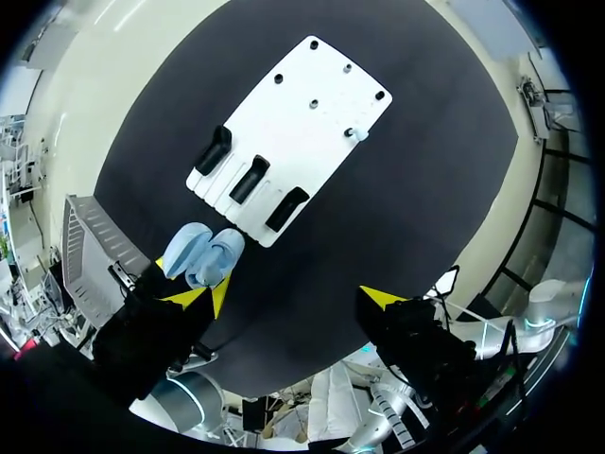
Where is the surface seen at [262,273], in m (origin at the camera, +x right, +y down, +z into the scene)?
(-0.044, 0.082, 0.300)

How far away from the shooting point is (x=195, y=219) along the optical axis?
278 millimetres

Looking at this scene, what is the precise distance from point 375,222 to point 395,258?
7.8cm

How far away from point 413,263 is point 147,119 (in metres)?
0.516

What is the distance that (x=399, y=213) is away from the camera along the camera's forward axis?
0.277 meters

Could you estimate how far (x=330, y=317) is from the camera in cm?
32.5

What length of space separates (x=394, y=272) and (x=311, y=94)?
31.0cm

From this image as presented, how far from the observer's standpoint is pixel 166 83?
0.722 feet

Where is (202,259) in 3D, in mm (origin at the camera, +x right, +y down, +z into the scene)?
(-56, 25, 117)

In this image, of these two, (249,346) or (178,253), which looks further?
(249,346)

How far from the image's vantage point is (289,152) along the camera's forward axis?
252mm

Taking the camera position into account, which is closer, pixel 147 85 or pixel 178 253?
pixel 178 253

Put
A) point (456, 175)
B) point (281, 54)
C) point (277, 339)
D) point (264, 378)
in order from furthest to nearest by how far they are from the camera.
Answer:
point (264, 378) → point (277, 339) → point (456, 175) → point (281, 54)

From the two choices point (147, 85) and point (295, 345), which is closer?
point (147, 85)

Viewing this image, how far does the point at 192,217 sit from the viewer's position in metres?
0.277

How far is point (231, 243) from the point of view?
122mm

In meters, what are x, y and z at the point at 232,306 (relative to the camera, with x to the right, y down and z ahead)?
(-0.103, 0.151, 0.318)

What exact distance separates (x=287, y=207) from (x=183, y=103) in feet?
0.741

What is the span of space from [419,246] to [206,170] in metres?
0.350

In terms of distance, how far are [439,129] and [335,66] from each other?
0.648 feet

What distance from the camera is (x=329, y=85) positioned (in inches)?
8.91

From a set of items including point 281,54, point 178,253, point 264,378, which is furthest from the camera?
point 264,378

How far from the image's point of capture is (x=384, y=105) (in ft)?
0.763
